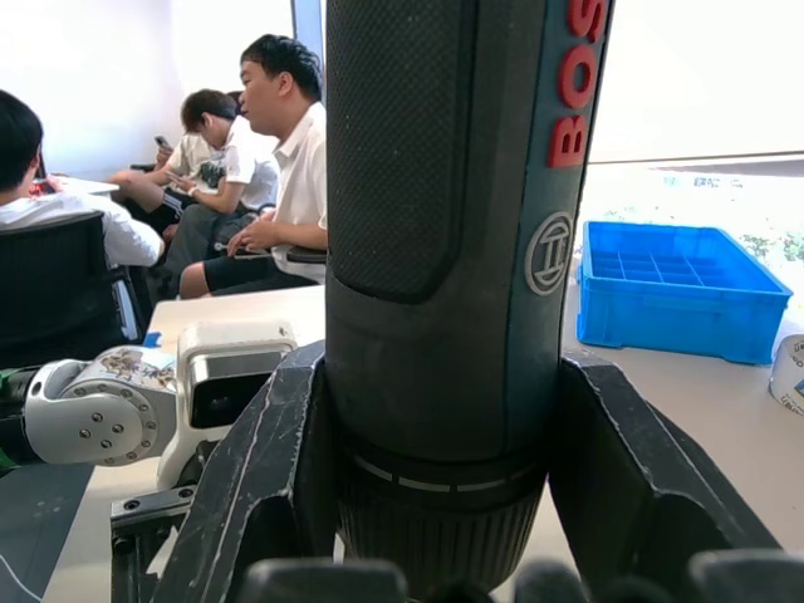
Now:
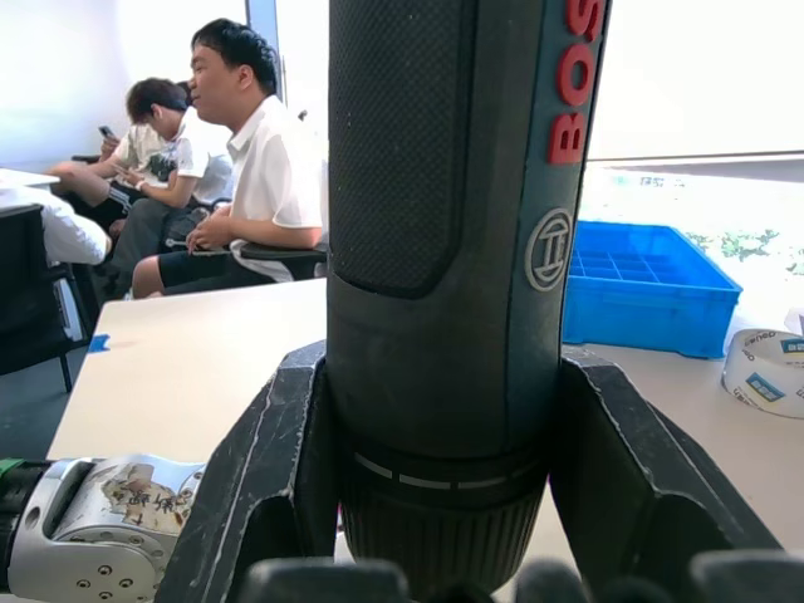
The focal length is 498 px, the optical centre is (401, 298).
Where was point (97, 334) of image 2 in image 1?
[150, 332]
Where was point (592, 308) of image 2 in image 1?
[630, 311]
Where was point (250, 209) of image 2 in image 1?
[296, 213]
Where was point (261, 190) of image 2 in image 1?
[308, 195]
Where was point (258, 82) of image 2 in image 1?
[299, 87]
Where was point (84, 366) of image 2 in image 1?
hidden
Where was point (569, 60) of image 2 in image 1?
on the gripper
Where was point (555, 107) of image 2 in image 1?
on the gripper
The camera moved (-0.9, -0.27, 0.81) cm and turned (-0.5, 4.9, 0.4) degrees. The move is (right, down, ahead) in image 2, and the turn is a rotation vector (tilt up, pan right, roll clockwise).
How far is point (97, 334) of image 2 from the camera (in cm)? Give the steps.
Same point in image 1: (150, 332)
Lens distortion: small
Corrected for the turn = (150, 332) rotated by (0.5, -4.9, -0.4) degrees = (94, 331)
Shift in x = 94 - 97 = -3 px, too small to triangulate
Estimated depth ≈ 60.0 cm
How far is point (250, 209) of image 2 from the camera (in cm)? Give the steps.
Same point in image 1: (296, 213)
Lens distortion: small
Corrected for the turn = (296, 213) rotated by (0.5, -4.9, -0.4) degrees = (250, 207)
Shift in y = 207 - 209 = -2 px, too small to triangulate
Estimated depth ≈ 126.0 cm
